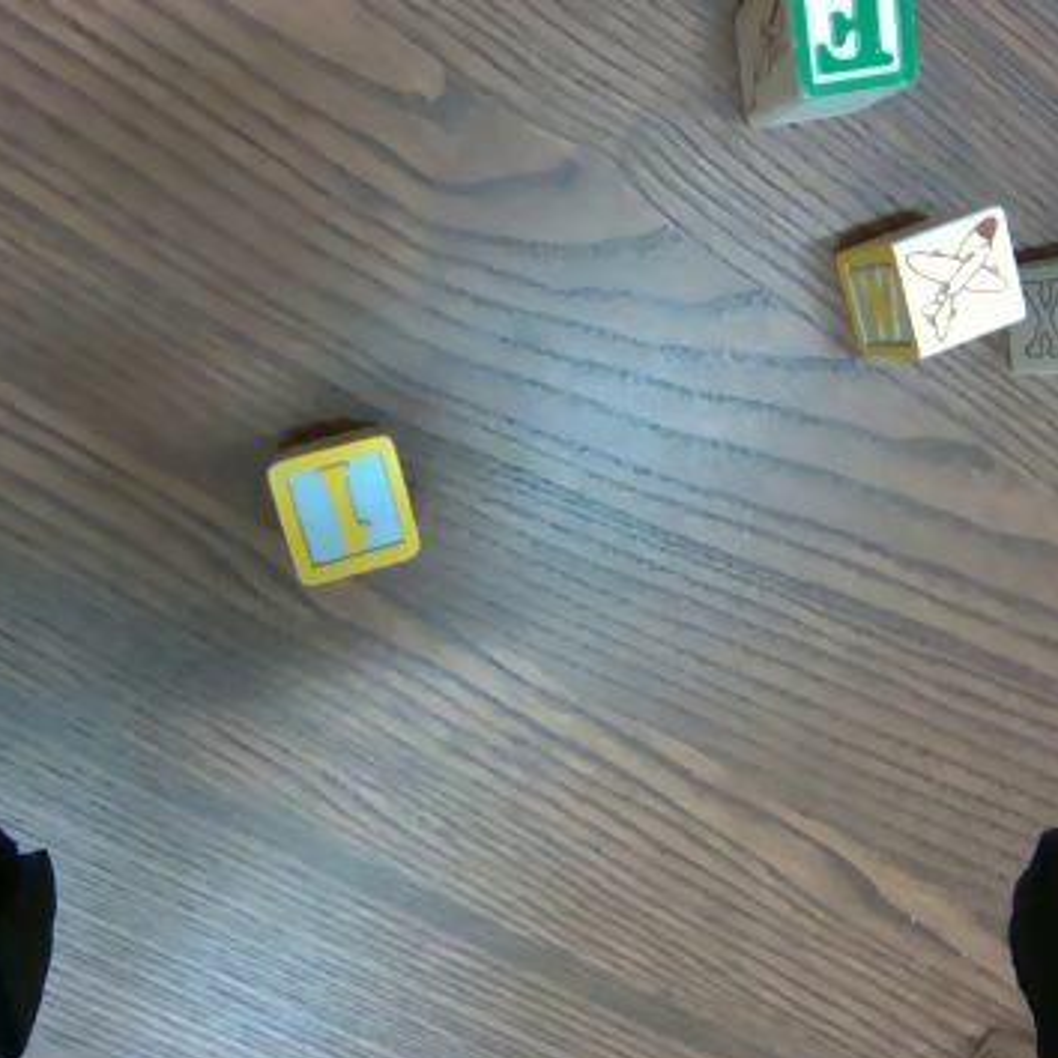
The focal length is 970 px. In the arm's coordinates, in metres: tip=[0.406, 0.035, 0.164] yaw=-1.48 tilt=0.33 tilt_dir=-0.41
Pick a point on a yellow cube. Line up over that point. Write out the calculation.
Yellow cube: pixel (345, 512)
Going straight down, the gripper lands at: (391, 562)
Error right in the picture ≈ -0.012 m
Error up in the picture ≈ 0.018 m
Picture right, in the arm's axes = (cos(yaw), sin(yaw)) = (cos(-1.48), sin(-1.48)) = (0.091, -0.996)
Picture up, in the arm's axes = (-sin(yaw), cos(yaw)) = (0.996, 0.091)
Move = error right · picture right + error up · picture up = -0.012 · (0.091, -0.996) + 0.018 · (0.996, 0.091) = (0.017, 0.014) m
Target = tip + move = (0.406, 0.035) + (0.017, 0.014) = (0.423, 0.049) m
Length of the move = √(0.017² + 0.014²) = 0.022 m
Already lined up (within 0.02 m)? 0.022 ≥ 0.02, so no
